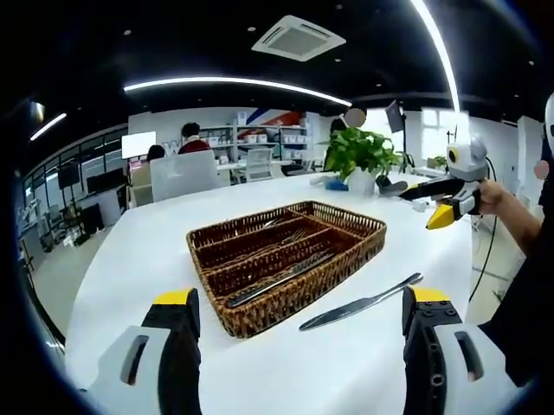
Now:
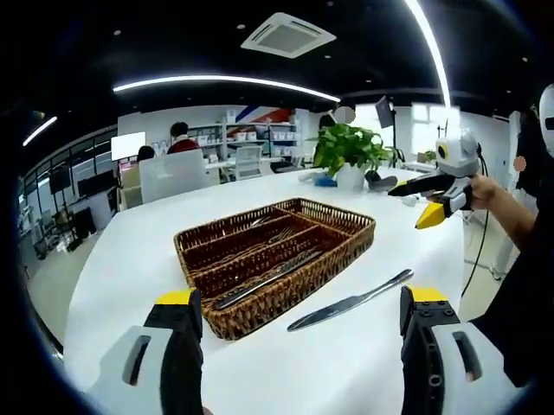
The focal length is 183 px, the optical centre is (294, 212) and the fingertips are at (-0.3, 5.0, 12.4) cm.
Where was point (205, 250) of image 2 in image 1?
[218, 249]
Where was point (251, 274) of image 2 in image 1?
[264, 274]
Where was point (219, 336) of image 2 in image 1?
[231, 334]
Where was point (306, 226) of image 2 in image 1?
[319, 228]
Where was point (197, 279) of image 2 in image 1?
[211, 277]
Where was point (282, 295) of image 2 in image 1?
[296, 294]
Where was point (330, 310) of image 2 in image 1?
[341, 311]
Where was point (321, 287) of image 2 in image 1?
[333, 288]
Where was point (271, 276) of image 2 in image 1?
[283, 276]
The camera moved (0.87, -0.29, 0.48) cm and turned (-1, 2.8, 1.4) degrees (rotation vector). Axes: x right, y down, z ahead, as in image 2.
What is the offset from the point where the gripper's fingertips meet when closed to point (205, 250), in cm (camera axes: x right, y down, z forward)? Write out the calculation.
In image 1: (218, 249)
Lens distortion: small
Corrected for the turn = (218, 249) rotated by (1, -2.8, -1.4) degrees = (208, 248)
Parallax in x = 208 − 205 = 3 px, too small to triangulate
Depth ≈ 29.3 cm
Right of the camera ≈ -15.8 cm
Down from the camera ≈ 6.7 cm
Offset = (right, down, depth) − fingertips = (-15.8, 6.7, 29.3) − (-0.3, 5.0, 12.4) = (-15.5, 1.7, 16.9) cm
Would the fingertips close on that exact spot? no
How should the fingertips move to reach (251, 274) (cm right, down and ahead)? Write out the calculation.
In image 1: (264, 274)
Lens distortion: small
Corrected for the turn = (264, 274) rotated by (1, -2.8, -1.4) degrees = (256, 272)
Parallax in x = 256 − 251 = 5 px, too small to triangulate
Depth ≈ 26.9 cm
Right of the camera ≈ -6.7 cm
Down from the camera ≈ 9.6 cm
Offset = (right, down, depth) − fingertips = (-6.7, 9.6, 26.9) − (-0.3, 5.0, 12.4) = (-6.4, 4.6, 14.5) cm
Would the fingertips close on that exact spot? no
